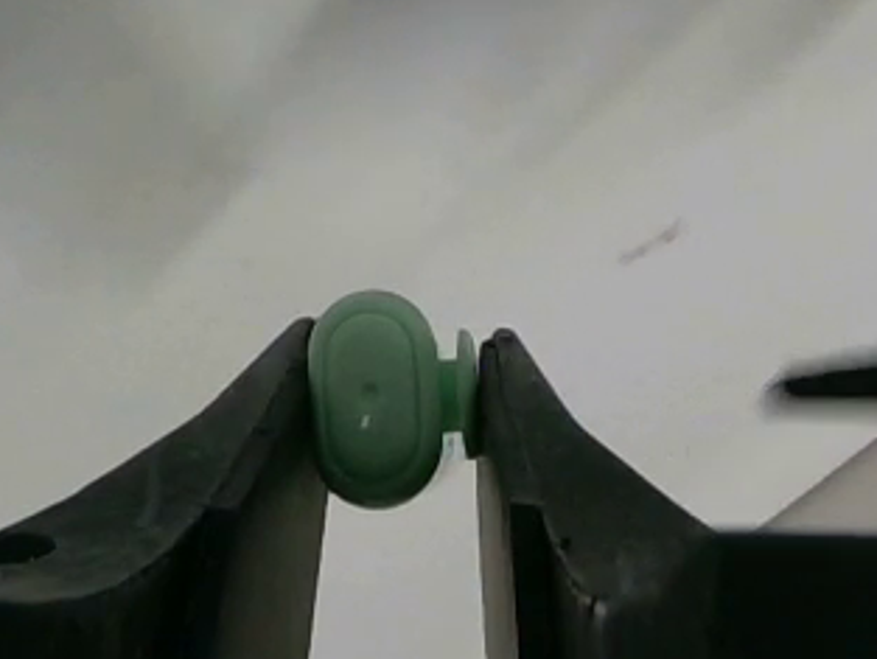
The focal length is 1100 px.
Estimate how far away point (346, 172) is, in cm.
31.0
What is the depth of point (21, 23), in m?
0.24
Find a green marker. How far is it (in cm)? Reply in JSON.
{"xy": [376, 399], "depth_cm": 12.6}
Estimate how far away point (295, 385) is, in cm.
12.1
